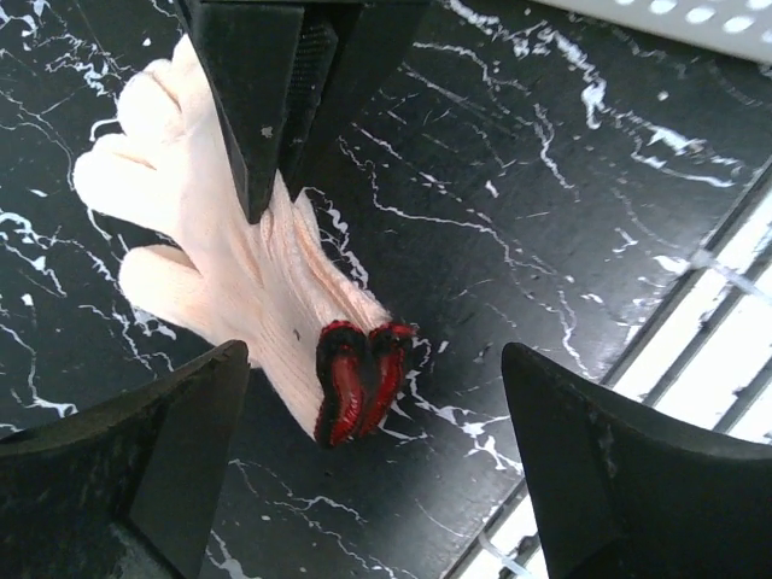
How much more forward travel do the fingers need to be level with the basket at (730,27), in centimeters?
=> about 12.7 cm
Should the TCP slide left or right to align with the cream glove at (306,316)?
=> left
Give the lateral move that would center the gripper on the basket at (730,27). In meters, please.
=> 0.145 m right
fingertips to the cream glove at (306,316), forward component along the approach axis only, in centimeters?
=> about 1.6 cm
